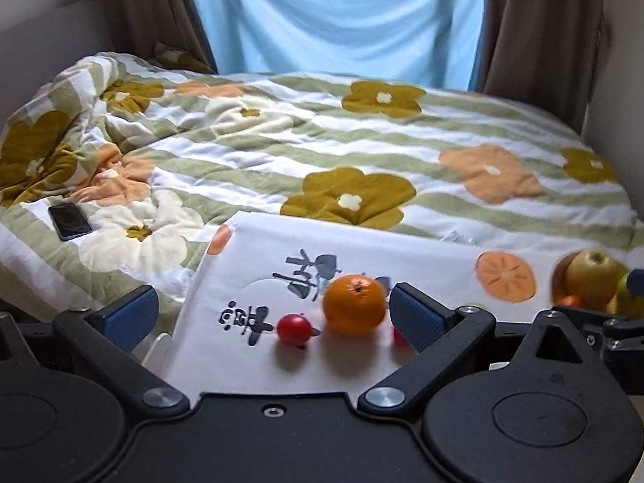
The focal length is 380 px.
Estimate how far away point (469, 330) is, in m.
0.083
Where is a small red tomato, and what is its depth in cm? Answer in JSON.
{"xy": [293, 328], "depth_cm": 32.8}
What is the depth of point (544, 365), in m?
0.061
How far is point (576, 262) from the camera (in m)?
0.324
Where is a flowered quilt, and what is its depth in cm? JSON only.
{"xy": [160, 154], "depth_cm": 100.6}
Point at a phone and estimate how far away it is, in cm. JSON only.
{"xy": [70, 223], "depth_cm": 77.7}
